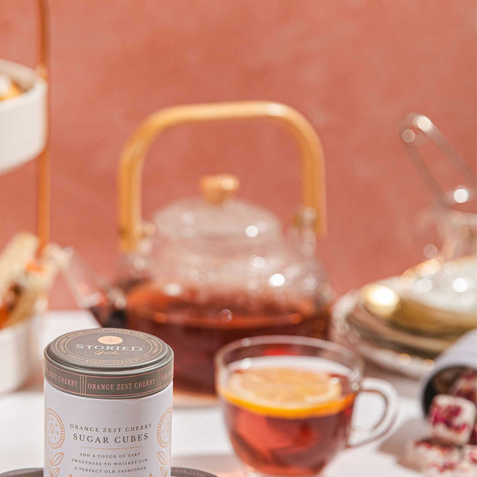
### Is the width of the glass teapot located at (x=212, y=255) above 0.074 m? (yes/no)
Yes

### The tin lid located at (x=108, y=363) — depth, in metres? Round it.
0.81

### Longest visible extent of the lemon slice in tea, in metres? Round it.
0.08

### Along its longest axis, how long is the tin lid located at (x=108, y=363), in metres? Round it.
0.06

